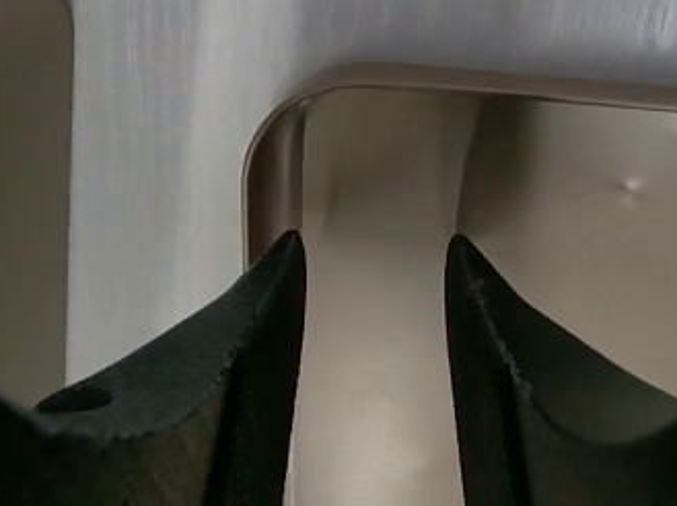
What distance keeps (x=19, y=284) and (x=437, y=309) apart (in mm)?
80

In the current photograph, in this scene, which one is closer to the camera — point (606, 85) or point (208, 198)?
point (606, 85)

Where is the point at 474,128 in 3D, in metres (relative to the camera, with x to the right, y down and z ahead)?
(0.024, -0.022, 0.141)

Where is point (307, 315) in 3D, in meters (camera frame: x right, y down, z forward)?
(-0.006, 0.013, 0.169)

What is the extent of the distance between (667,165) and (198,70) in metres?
0.086

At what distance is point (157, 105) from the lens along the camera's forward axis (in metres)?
0.154

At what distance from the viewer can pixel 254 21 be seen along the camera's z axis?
0.142m

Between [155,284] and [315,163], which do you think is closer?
[315,163]

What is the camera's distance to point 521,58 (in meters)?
0.134

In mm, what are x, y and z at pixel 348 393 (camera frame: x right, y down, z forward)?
(2, 30, 178)

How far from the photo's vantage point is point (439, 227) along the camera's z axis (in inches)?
6.00

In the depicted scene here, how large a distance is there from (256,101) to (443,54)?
36 millimetres

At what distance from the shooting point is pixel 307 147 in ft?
0.485

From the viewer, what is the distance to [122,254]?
0.174m

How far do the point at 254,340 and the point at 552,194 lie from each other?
0.229 ft

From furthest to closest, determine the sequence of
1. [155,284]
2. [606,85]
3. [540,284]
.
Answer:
[155,284] → [540,284] → [606,85]

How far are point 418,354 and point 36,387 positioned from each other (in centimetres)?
8.2

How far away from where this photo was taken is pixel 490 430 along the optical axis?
0.076 meters

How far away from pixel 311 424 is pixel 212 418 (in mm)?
111

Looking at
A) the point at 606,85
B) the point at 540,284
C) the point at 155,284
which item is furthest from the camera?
the point at 155,284

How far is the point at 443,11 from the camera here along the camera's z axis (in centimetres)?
13.3

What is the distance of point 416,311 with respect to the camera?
16.3 centimetres

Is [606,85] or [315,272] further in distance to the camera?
[315,272]
